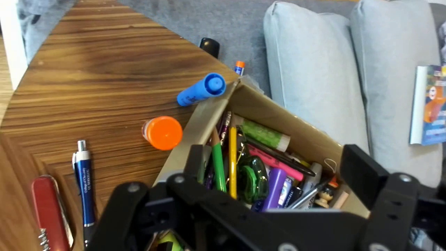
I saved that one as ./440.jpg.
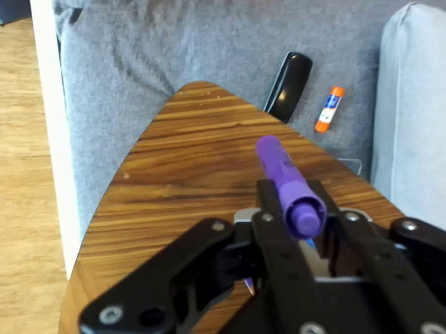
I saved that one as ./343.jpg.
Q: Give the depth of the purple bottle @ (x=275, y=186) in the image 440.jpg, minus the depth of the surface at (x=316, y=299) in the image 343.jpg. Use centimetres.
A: 19.3 centimeters
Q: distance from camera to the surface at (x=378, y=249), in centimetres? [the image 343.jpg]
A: roughly 9.9 centimeters
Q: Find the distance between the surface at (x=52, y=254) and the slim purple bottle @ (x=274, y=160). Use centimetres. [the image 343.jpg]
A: roughly 124.7 centimeters
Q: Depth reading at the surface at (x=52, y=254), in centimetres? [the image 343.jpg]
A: roughly 121.1 centimeters
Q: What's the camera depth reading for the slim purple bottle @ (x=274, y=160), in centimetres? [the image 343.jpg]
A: roughly 18.1 centimeters
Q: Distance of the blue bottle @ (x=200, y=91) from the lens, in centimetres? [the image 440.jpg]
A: roughly 20.9 centimeters
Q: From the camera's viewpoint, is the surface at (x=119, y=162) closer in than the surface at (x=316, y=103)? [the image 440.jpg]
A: yes
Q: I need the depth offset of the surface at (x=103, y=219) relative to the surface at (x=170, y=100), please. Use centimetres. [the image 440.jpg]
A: roughly -20.8 centimeters
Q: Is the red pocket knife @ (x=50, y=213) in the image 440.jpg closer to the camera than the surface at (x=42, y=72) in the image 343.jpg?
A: yes
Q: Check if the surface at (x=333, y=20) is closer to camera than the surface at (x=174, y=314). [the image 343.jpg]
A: no
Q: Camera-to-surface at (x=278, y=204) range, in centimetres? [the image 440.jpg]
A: roughly 27.7 centimeters
